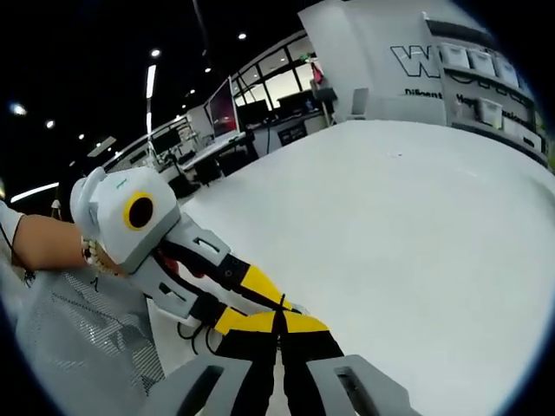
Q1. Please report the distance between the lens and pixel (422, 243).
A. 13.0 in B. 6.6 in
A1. B

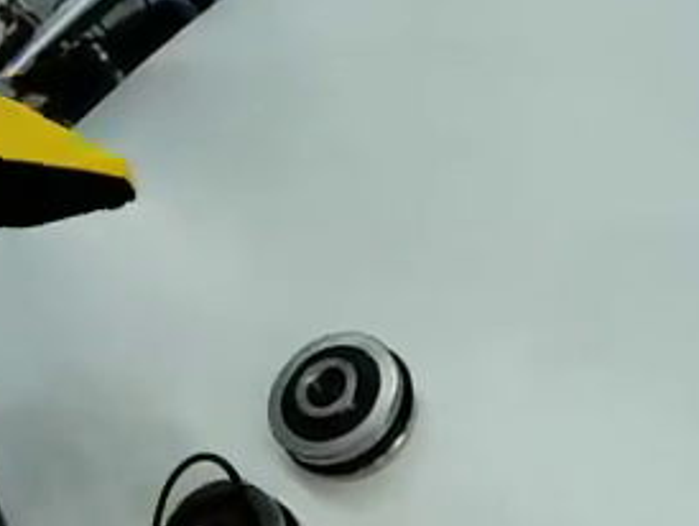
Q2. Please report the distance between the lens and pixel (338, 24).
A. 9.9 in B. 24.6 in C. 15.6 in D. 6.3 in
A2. C

